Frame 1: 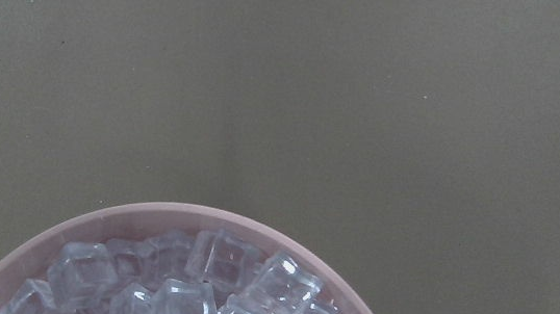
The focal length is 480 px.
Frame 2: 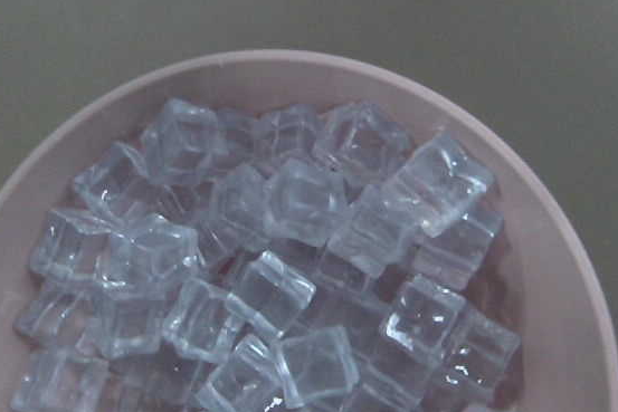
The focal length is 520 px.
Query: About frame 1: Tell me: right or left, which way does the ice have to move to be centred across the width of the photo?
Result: right
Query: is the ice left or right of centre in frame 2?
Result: right
